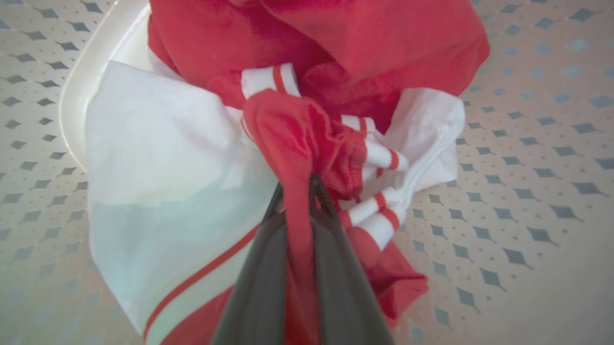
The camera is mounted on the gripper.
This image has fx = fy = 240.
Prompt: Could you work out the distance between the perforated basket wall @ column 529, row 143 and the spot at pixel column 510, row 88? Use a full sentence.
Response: The estimated distance from the spot at pixel column 510, row 88 to the perforated basket wall @ column 529, row 143 is 34 mm.

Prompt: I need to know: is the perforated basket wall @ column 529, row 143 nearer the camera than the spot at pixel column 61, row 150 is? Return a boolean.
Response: True

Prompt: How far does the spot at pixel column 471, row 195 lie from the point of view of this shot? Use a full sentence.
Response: Seen from the camera, the spot at pixel column 471, row 195 lies at a depth of 109 mm.

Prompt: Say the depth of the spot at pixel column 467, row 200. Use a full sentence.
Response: The distance from the camera to the spot at pixel column 467, row 200 is 110 mm.

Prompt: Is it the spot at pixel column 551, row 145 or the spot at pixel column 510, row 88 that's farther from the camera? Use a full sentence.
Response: Of the spot at pixel column 551, row 145 and the spot at pixel column 510, row 88, the one with the larger depth is the spot at pixel column 510, row 88.

